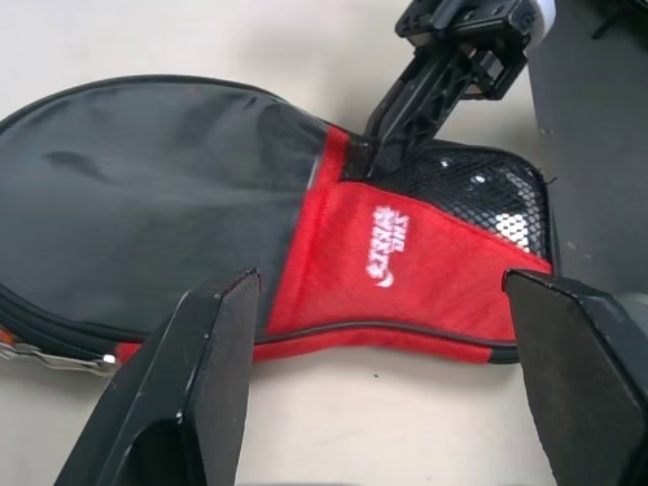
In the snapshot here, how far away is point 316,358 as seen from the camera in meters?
0.204

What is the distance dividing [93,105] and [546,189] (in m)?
0.234

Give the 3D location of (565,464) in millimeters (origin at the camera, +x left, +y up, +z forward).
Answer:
(-37, -34, 77)

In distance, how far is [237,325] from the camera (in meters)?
0.086

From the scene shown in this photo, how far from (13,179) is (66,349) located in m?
0.090

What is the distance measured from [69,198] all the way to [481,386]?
0.632 feet

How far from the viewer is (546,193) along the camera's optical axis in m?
0.248

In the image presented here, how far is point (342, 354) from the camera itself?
206 mm

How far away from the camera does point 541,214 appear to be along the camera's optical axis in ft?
0.781

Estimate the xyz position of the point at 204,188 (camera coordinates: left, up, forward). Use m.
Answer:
(0.056, 0.025, 0.240)

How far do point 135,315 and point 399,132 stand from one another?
14.0 cm

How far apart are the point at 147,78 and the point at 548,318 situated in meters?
0.264

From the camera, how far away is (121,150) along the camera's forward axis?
0.820 ft

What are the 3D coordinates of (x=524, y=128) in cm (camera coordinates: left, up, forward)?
(-12.6, 7.2, 31.7)

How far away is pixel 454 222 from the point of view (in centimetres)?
22.5

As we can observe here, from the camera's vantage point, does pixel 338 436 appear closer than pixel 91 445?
No

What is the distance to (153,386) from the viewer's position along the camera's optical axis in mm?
64

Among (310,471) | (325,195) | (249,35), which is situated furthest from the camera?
(249,35)

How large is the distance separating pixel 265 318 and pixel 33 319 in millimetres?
84

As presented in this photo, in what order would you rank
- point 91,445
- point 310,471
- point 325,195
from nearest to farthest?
point 91,445
point 310,471
point 325,195

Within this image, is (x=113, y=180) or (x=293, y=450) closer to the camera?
(x=293, y=450)

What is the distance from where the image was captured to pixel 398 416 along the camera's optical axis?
0.630ft
